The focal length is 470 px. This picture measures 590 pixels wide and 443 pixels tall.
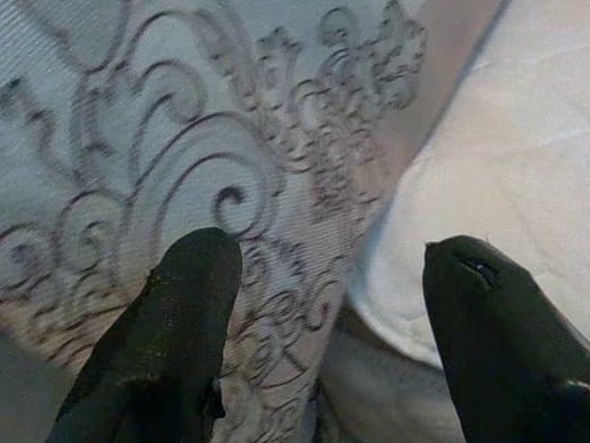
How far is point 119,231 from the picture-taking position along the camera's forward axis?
0.137 metres

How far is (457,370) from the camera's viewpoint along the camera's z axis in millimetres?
83

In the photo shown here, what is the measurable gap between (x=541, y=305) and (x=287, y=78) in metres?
0.144

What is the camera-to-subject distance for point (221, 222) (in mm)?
165

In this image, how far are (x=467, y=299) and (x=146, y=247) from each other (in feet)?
0.324

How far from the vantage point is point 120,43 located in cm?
13.3

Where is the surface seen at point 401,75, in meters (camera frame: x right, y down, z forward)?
(0.063, -0.086, 0.275)

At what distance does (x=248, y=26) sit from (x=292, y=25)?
0.027m

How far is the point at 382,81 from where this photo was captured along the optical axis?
0.256 meters

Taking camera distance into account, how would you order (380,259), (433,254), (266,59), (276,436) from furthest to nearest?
(380,259)
(276,436)
(266,59)
(433,254)

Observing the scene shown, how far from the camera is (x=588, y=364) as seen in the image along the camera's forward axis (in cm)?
6.2

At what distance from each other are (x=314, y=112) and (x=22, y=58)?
0.386 feet

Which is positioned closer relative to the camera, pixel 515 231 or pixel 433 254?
pixel 433 254

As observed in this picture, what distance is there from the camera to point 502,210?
305 mm

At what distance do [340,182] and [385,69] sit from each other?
7.9 centimetres

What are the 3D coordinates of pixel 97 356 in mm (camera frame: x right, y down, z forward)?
(-28, 19, 66)

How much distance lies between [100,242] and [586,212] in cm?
28.9

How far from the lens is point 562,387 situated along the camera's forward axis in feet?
0.192

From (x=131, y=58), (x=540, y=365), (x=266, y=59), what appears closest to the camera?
(x=540, y=365)

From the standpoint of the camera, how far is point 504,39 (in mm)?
427

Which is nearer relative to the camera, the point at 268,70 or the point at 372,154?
the point at 268,70

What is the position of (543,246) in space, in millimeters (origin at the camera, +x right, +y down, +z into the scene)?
(153, 15, 285)

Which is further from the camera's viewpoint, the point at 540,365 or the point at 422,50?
the point at 422,50
